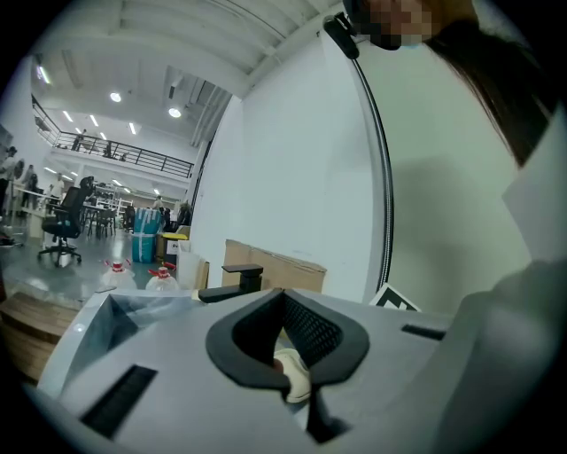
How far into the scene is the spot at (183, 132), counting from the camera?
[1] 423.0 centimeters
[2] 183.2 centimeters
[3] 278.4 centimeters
[1]
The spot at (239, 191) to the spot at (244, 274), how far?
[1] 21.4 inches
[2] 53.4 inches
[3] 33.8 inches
[1]
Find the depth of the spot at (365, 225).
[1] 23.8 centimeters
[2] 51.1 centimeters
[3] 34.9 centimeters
[1]
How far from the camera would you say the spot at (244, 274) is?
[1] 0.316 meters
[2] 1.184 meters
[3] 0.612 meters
[1]
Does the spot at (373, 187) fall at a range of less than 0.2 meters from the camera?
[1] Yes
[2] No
[2]
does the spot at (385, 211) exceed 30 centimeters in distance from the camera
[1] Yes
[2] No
[1]
